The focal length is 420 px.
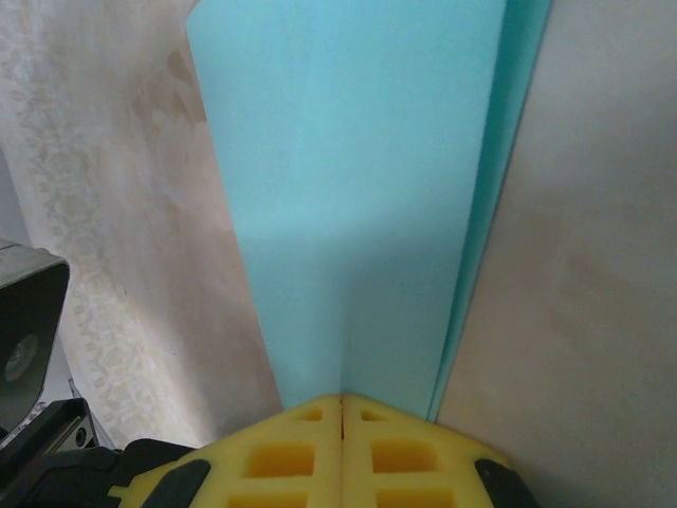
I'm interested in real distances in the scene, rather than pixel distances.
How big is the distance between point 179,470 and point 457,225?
0.181 feet

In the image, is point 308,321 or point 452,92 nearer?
point 452,92

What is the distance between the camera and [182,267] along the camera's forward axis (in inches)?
5.87

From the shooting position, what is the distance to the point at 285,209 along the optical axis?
0.307 feet

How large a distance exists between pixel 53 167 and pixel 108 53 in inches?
6.85

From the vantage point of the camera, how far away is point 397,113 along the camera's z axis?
2.56 inches

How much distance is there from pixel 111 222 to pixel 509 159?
203 millimetres

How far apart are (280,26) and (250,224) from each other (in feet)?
0.153

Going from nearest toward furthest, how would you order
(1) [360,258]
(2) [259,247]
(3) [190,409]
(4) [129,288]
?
(1) [360,258], (2) [259,247], (3) [190,409], (4) [129,288]

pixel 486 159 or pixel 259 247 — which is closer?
pixel 486 159

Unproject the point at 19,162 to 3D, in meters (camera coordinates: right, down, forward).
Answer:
(-0.312, -0.094, 0.402)

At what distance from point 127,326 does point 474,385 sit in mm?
221

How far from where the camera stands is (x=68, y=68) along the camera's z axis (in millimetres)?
191

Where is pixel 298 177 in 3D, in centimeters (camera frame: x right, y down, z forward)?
(-0.8, -1.7, 8.7)

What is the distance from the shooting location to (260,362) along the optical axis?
0.400 ft

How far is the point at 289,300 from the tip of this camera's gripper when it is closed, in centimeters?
2.9

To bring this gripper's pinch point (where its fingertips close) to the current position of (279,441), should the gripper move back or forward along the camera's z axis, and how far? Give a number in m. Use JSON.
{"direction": "back", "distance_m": 0.023}

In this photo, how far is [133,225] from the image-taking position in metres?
0.179

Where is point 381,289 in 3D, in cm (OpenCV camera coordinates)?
(0.8, 0.6, 7.8)

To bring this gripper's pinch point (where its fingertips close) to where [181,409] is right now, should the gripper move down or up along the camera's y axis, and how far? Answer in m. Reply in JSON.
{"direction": "down", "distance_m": 0.037}

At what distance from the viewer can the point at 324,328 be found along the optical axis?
3.70 inches

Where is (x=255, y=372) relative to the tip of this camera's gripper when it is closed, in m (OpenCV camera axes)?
(-0.026, -0.001, 0.033)

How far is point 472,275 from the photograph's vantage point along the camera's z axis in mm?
62

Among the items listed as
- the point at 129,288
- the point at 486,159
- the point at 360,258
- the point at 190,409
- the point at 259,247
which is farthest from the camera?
the point at 129,288

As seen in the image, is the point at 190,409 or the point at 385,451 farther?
the point at 190,409

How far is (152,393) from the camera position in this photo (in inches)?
9.21

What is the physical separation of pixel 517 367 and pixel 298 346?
57 millimetres
